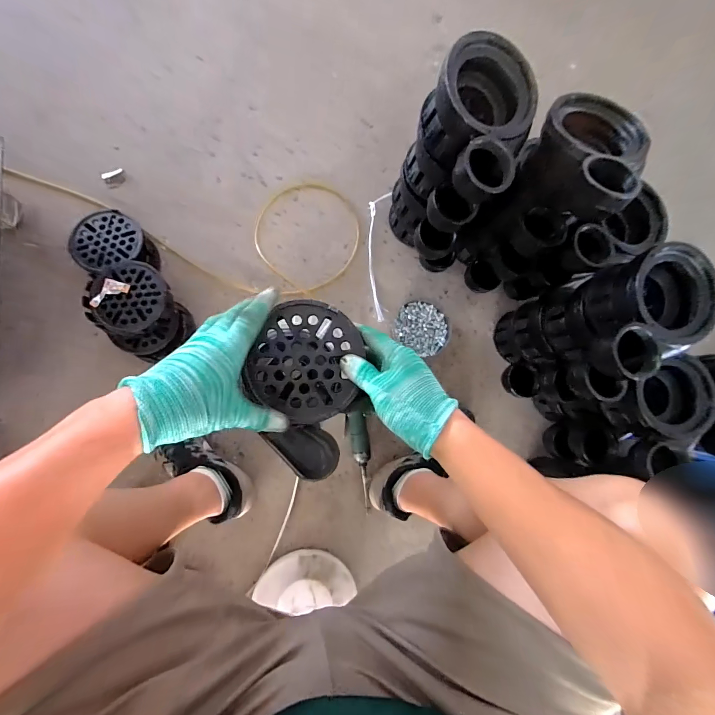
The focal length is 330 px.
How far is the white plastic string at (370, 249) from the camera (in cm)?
78.9
